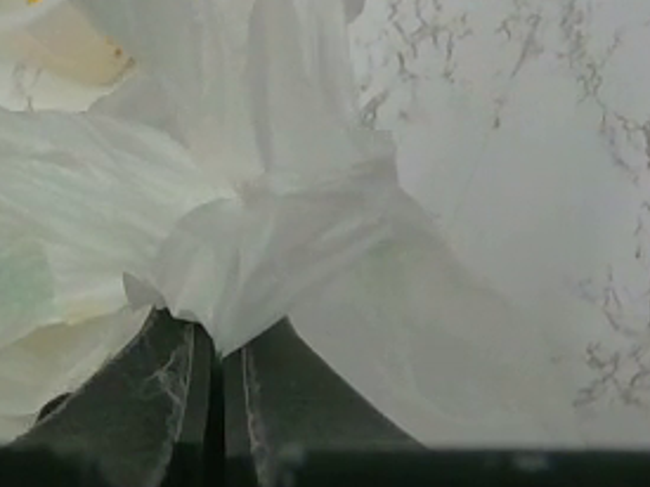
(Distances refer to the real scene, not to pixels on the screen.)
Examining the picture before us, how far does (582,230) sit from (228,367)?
1.181 ft

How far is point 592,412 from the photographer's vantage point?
0.393 meters

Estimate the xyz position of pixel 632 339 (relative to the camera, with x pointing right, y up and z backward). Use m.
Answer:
(0.127, -0.039, -0.403)

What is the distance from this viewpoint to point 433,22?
21.32 inches

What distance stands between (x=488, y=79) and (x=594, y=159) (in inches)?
3.18

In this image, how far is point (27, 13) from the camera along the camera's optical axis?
1.683 ft

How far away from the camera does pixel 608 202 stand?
1.446 feet

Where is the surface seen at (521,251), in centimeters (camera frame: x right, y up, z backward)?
(9.0, -0.3, -44.3)

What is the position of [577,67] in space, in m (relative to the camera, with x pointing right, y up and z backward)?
(0.131, 0.092, -0.487)

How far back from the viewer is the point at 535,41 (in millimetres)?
508

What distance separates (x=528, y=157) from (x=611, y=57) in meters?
0.072

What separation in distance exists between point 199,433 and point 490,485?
52 millimetres

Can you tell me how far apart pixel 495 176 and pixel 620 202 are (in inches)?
2.42

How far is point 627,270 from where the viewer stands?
420mm

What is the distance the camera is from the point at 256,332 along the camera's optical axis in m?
0.112

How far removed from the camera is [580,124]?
468 millimetres

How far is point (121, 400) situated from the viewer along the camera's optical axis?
0.295 feet

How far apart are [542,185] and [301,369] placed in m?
0.376
